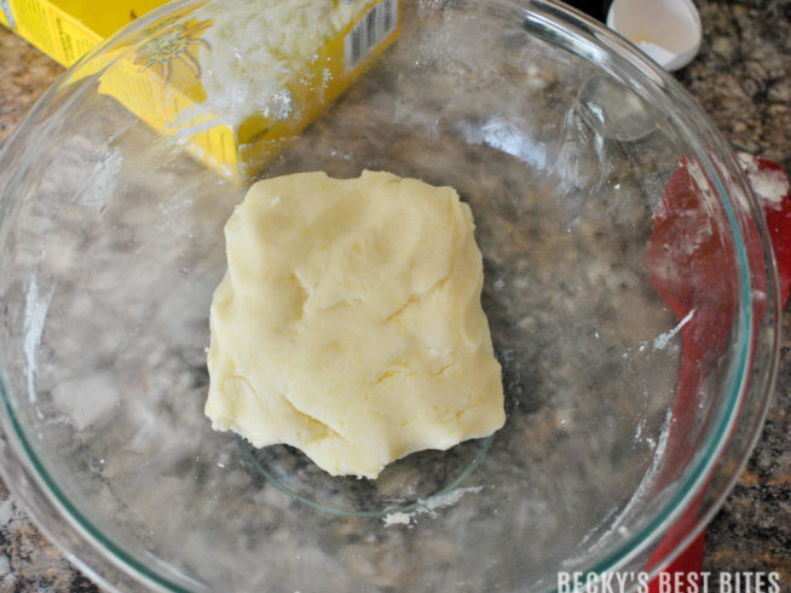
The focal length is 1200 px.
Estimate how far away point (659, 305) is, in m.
0.518
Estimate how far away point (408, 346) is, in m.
0.484
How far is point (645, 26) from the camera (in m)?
0.599
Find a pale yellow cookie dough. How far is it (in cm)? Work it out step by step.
Pixel: (353, 321)
Edge pixels: (288, 176), (409, 452)
Size in pixels = √((409 − 288)² + (452 − 176)²) = 301 px
Real size ≈ 12.2 cm
Distance from the camera = focal length × real size ÷ size in pixels = 1200 × 12.2 ÷ 301 = 48.6 cm
